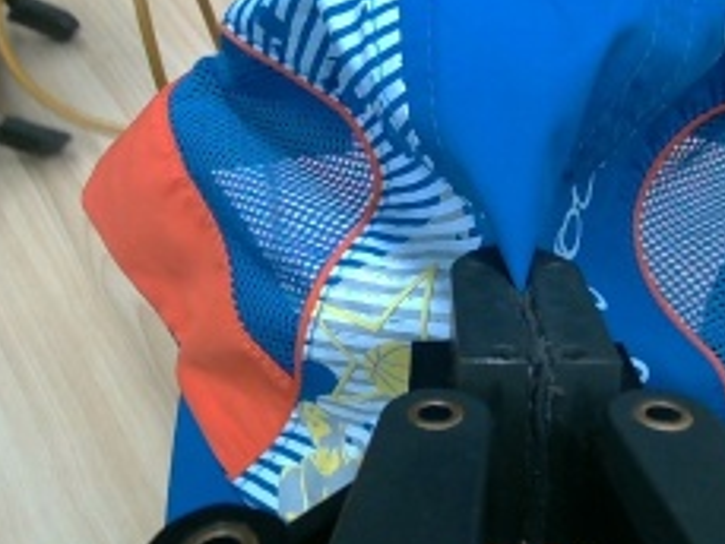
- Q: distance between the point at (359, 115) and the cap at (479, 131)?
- 1.0 inches
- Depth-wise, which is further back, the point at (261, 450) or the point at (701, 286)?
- the point at (261, 450)
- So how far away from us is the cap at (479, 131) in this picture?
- 4.4 inches
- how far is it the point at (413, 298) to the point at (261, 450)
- 2.0 inches
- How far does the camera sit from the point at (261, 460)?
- 5.8 inches
